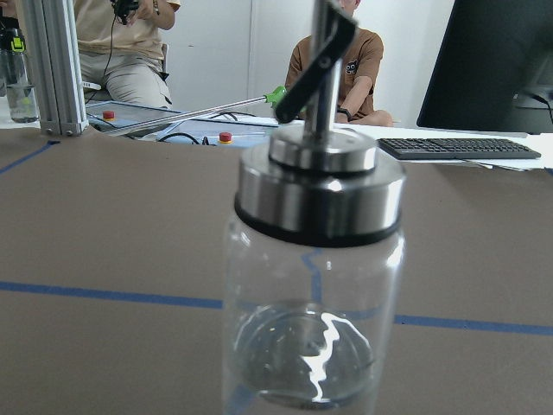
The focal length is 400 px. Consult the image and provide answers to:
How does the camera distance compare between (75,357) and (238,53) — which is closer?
(75,357)

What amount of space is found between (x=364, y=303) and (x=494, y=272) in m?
0.311

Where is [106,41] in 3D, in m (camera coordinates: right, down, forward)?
(-0.666, -0.641, 1.556)

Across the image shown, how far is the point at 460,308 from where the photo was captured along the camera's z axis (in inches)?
12.93

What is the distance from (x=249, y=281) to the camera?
0.123 metres

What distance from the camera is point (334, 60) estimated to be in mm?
107

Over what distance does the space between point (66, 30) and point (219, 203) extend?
362 mm

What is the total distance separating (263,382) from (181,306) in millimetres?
191

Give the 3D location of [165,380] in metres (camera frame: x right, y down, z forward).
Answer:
(-0.068, 0.106, 0.243)

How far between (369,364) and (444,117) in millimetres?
709

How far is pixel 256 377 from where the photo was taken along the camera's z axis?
12.9 cm

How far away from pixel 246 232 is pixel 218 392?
0.161 meters

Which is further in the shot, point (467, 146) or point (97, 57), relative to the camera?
point (97, 57)

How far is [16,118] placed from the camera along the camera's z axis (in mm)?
1083

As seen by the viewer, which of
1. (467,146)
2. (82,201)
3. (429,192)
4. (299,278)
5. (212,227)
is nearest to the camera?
(299,278)

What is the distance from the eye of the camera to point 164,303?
0.307 metres

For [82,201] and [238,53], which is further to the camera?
[238,53]

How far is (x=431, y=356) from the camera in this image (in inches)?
10.90

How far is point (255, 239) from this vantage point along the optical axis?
0.383 ft

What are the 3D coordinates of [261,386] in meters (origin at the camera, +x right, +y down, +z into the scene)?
(-0.005, 0.058, 0.129)

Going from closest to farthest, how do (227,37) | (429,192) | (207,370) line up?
(207,370) < (429,192) < (227,37)

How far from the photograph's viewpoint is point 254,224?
0.371 feet

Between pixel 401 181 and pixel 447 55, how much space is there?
67.8 cm
